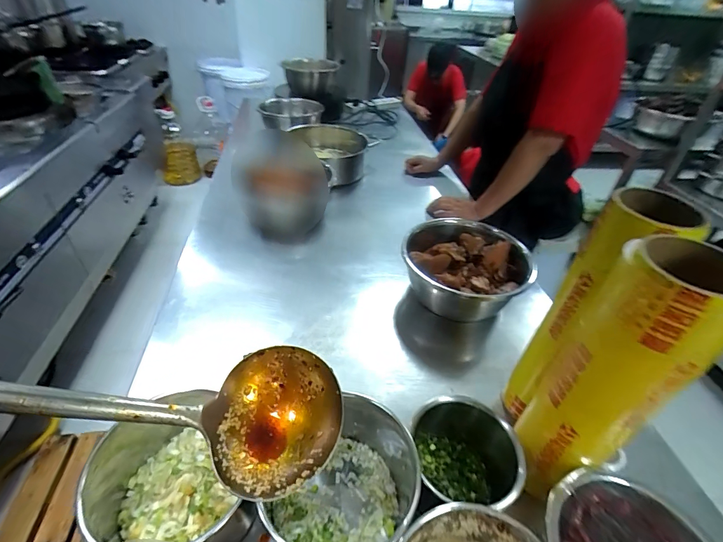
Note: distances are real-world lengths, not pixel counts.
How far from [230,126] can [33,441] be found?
1849mm

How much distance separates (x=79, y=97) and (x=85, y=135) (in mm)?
220

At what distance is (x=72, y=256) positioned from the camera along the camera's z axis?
1318mm

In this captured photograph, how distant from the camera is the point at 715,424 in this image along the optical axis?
4.487 ft

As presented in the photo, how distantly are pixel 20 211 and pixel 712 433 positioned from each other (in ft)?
8.183

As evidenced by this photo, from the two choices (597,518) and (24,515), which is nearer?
(597,518)

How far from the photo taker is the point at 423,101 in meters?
2.476

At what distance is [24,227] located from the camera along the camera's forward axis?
1109mm

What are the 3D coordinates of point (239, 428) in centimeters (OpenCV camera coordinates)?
(-11.1, 14.3, 33.4)

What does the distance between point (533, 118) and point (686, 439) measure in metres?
1.456

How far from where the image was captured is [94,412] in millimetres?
260

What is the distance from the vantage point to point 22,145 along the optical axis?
4.191ft

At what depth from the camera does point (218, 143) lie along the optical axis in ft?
7.926

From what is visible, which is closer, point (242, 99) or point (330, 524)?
point (330, 524)

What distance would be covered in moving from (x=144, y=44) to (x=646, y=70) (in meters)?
2.935

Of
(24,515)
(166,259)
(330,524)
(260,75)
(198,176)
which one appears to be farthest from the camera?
(198,176)

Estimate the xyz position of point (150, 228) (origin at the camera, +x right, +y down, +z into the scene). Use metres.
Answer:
(-1.299, -0.264, 2.253)

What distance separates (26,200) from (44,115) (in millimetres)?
387

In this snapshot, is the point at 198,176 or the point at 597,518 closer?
the point at 597,518

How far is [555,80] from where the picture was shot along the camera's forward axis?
2.542 ft

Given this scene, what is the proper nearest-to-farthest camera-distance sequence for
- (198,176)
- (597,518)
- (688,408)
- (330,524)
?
(597,518) < (330,524) < (688,408) < (198,176)

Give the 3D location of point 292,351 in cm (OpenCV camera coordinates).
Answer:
(-6.7, 7.8, 35.7)

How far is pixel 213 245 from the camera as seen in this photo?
2575mm
